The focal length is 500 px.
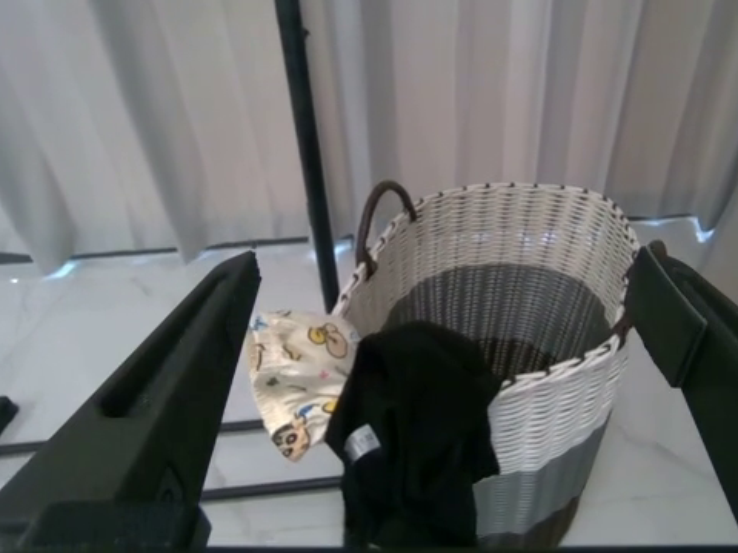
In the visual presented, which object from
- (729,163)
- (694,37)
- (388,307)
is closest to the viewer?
(388,307)

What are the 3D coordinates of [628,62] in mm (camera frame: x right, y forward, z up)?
(653, 1199, 541)

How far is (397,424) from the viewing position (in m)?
0.371

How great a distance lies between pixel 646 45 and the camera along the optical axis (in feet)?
3.967

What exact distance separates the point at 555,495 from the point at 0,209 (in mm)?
1628

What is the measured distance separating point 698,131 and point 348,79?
1006 mm

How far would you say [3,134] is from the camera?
4.392ft

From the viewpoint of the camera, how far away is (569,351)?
2.666 ft

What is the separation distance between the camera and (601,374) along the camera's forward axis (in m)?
0.462

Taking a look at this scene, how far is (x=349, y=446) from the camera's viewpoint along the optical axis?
395mm

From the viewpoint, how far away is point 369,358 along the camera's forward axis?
358mm

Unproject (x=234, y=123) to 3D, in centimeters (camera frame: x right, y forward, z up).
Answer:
(-35.4, 135.3, 40.7)

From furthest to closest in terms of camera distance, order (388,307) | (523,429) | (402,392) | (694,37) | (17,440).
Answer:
1. (694,37)
2. (17,440)
3. (388,307)
4. (523,429)
5. (402,392)

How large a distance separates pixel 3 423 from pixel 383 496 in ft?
3.211

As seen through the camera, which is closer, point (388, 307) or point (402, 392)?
point (402, 392)

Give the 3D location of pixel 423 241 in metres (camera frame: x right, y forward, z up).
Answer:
(0.081, 0.721, 0.050)

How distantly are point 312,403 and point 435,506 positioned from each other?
0.421 feet

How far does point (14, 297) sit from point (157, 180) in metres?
0.499

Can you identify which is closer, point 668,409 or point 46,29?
point 668,409

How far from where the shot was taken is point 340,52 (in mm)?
1194

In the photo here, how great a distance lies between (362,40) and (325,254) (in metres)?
0.725

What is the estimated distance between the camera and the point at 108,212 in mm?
1503
